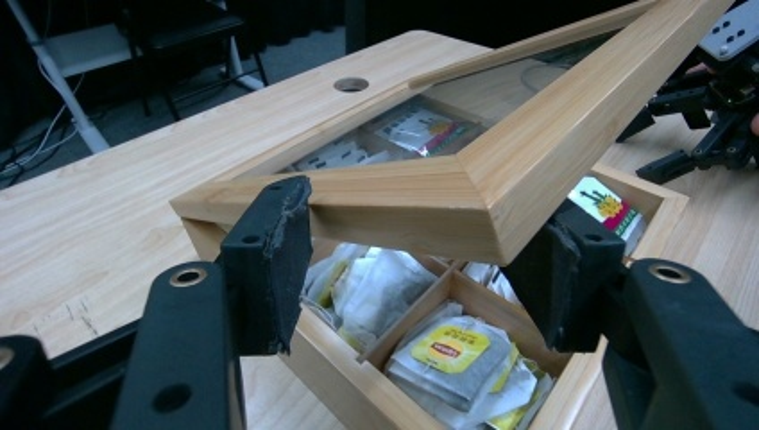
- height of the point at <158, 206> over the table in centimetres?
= 0.0
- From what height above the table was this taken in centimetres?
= 23.4
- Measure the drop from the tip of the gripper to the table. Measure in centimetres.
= 15.7
